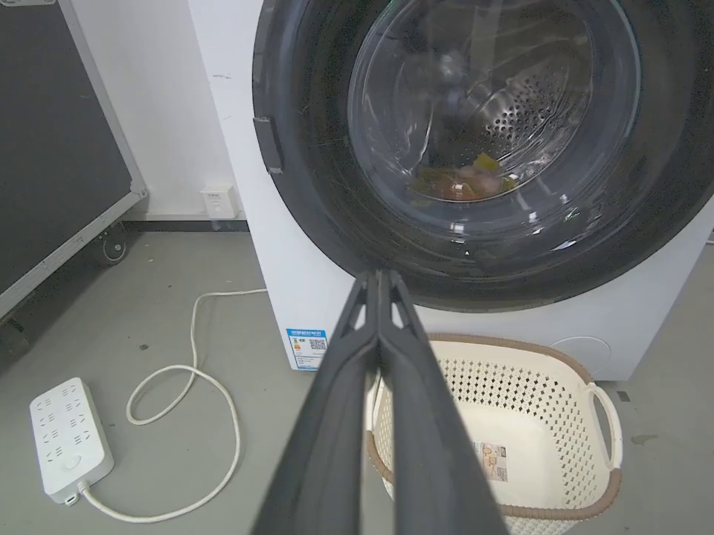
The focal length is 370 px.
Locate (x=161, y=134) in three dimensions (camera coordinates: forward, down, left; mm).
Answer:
(1067, -385, 561)

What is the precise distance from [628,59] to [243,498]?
0.75 meters

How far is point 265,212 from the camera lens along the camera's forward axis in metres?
0.50

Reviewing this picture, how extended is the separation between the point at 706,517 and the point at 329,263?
0.65 m

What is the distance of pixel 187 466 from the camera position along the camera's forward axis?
0.62m

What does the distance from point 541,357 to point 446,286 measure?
0.675 ft

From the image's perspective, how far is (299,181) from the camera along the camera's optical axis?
0.43 m

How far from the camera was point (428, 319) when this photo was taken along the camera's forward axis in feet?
1.87

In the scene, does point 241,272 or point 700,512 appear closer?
point 700,512

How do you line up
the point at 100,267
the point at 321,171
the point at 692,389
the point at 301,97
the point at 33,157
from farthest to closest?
1. the point at 100,267
2. the point at 33,157
3. the point at 692,389
4. the point at 321,171
5. the point at 301,97

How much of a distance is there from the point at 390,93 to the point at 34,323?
1.08 metres

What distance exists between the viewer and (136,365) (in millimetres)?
811

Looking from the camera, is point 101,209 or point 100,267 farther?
point 100,267

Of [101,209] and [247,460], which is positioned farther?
[101,209]

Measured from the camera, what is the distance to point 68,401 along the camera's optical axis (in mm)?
719

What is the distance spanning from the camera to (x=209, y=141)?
41.73 inches

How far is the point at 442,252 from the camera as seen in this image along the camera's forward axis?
0.47m

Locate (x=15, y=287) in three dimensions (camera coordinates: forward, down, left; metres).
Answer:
(0.794, 0.043, 0.723)

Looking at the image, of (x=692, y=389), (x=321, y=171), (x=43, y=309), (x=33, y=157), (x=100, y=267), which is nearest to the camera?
(x=321, y=171)

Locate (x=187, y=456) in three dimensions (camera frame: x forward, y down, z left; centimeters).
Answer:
(63.3, 32.0, 28.6)

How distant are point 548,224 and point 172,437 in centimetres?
70.6

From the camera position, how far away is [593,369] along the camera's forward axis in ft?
1.95

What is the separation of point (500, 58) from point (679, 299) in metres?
0.78
